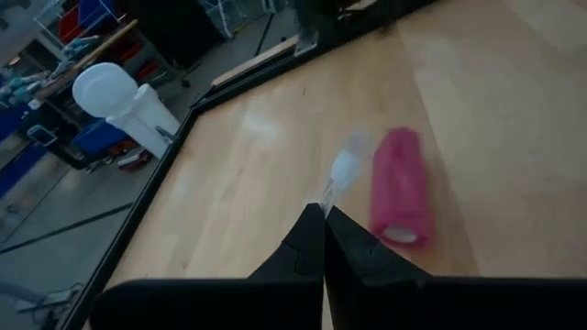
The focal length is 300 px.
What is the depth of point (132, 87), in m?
2.332
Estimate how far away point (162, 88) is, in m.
4.191
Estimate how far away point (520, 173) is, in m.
0.232
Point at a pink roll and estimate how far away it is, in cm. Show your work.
Pixel: (402, 221)
Edge pixels: (372, 186), (426, 186)
Size in the image = 426 - 372 = 54 px
True size ≈ 4.3 cm
Depth = focal length × true size / size in the image = 300 × 4.3 / 54 = 23.9 cm
